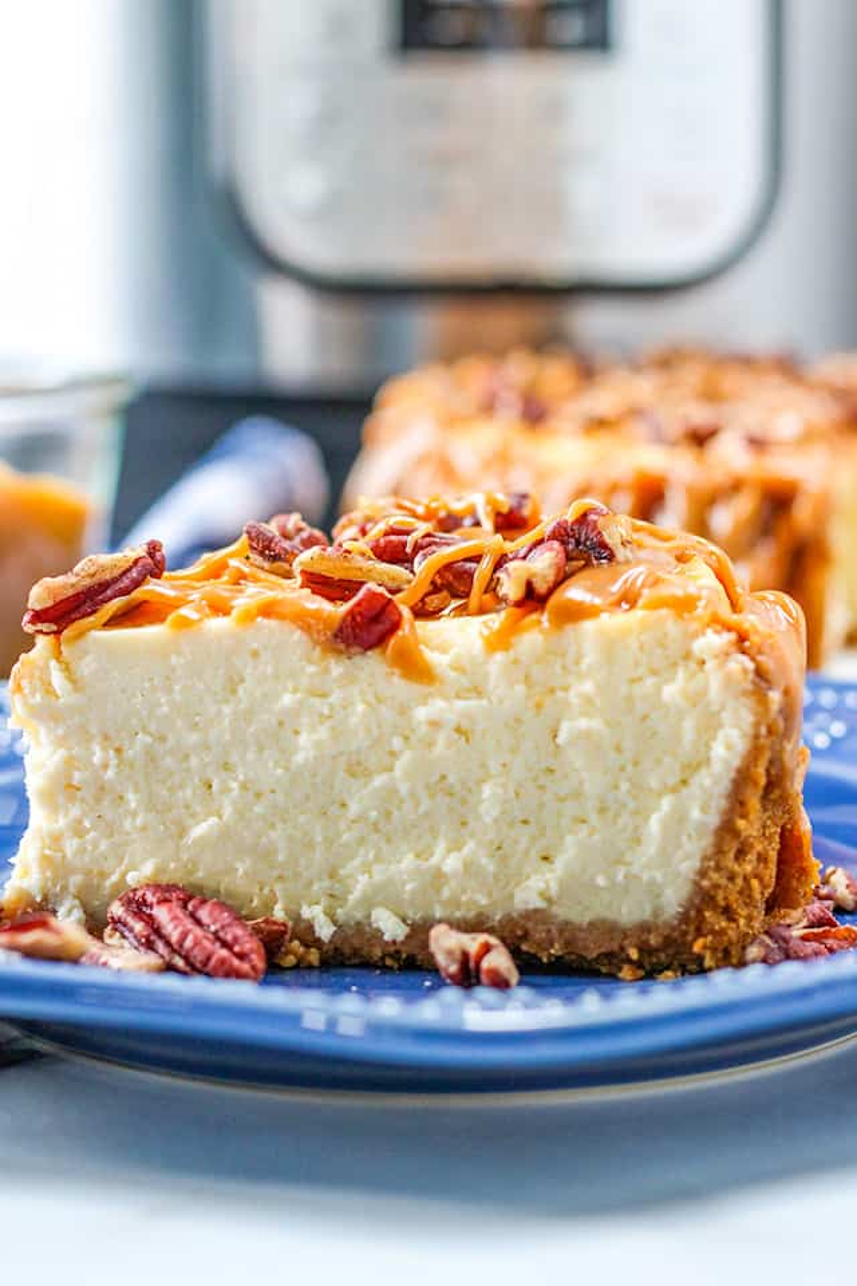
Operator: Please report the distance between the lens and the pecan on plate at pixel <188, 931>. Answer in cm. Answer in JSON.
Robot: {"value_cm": 44.4}
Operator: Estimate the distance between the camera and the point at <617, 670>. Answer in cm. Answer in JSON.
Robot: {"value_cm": 44.4}
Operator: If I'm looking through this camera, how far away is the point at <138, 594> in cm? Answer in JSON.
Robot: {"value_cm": 45.8}
